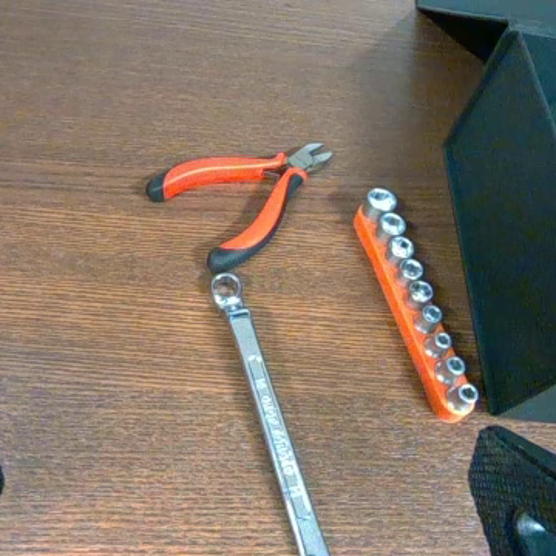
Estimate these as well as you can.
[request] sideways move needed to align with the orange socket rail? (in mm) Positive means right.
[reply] +80
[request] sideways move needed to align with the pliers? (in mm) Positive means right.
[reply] -20
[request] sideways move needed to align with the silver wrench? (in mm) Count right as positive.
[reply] -6
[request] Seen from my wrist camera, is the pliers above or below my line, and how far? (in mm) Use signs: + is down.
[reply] -3
